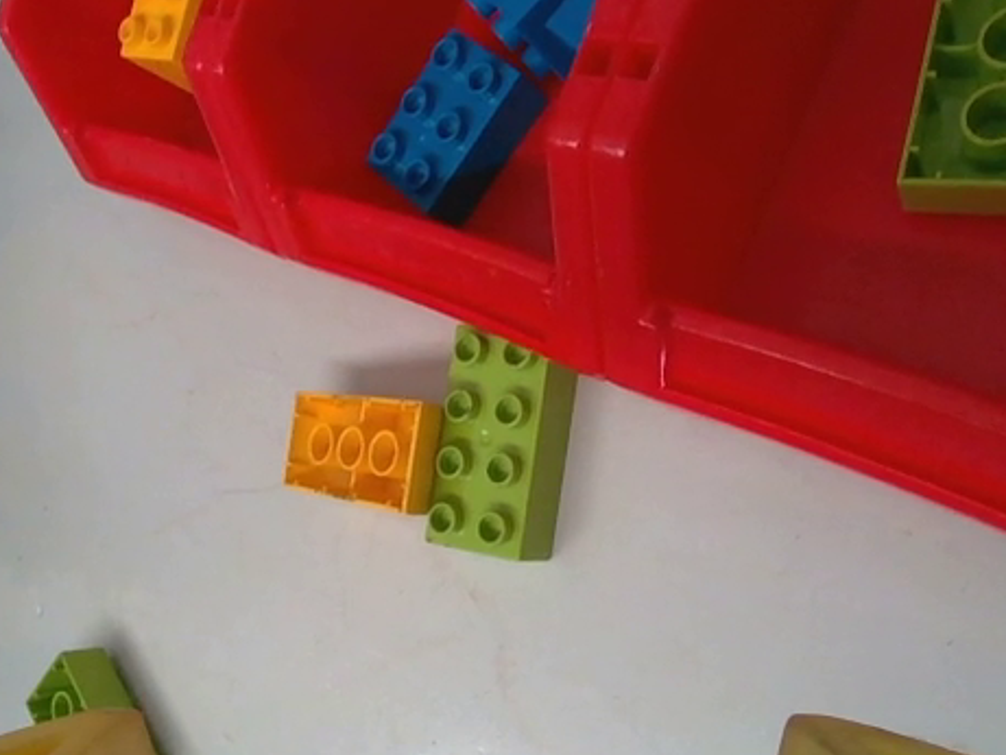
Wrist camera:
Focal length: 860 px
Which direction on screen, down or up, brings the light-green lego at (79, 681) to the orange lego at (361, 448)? Up.
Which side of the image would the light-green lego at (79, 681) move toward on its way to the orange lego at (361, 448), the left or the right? Right.
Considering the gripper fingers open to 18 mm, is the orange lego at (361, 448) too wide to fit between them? Yes.
